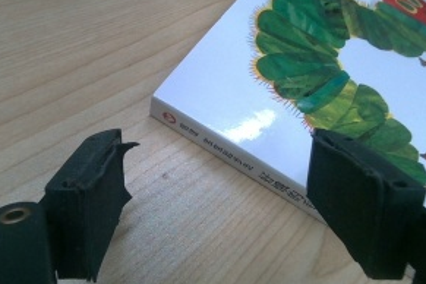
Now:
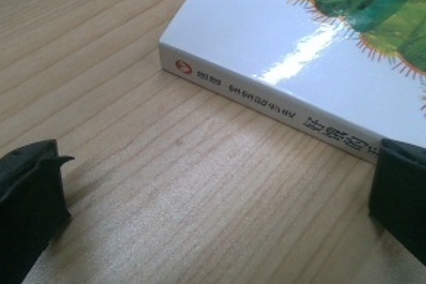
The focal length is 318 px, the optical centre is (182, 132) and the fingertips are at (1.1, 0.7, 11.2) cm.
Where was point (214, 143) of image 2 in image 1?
[192, 180]
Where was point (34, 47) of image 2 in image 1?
[47, 79]
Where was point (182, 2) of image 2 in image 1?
[176, 64]
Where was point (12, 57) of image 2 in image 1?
[27, 85]
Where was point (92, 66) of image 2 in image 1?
[97, 102]
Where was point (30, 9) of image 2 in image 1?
[44, 43]
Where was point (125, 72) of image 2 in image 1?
[123, 112]
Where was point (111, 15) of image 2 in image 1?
[116, 58]
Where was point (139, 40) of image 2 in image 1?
[138, 84]
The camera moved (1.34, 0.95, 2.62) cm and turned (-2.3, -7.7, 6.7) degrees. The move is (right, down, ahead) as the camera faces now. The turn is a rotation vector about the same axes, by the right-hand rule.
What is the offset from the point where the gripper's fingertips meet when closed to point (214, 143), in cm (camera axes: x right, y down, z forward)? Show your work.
In image 1: (192, 180)
Lens distortion: small
Without the rotation = (192, 180) rotated by (2.3, 7.7, -6.7) degrees = (240, 164)
Shift in x = 240 - 214 = 26 px
Pixels from centre = 240 - 182 = 58 px
Depth = (focal length * move right - pixels from centre * move ahead) / shift = (318 * 1.34 - 58 * 2.62) / 26 = (426.12 - 151.96) / 26 = 274.16 / 26 = 10.5 cm
Right of the camera = (x - centre x) * depth / focal length = (214 - 182) * 10.5 / 318 = 1.1 cm
Down from the camera = (y - centre y) * depth / focal length = (143 - 132) * 10.5 / 318 = 0.4 cm
Offset = (right, down, depth) - fingertips = (1.1, 0.4, 10.5) - (1.1, 0.7, 11.2) = (0.0, -0.3, -0.7) cm
Between the fingers? yes
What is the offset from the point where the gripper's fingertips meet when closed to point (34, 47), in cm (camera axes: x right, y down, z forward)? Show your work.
In image 1: (47, 79)
Lens distortion: small
Without the rotation = (47, 79) rotated by (2.3, 7.7, -6.7) degrees = (89, 82)
Shift in x = 89 - 34 = 55 px
Pixels from centre = 89 - 182 = -93 px
Depth = (focal length * move right - pixels from centre * move ahead) / shift = (318 * 1.34 - (-93) * 2.62) / 55 = (426.12 - (-243.66)) / 55 = 669.78 / 55 = 12.2 cm
Right of the camera = (x - centre x) * depth / focal length = (34 - 182) * 12.2 / 318 = -5.7 cm
Down from the camera = (y - centre y) * depth / focal length = (47 - 132) * 12.2 / 318 = -3.3 cm
Offset = (right, down, depth) - fingertips = (-5.7, -3.3, 12.2) - (1.1, 0.7, 11.2) = (-6.8, -4.0, 1.0) cm
Between the fingers? no
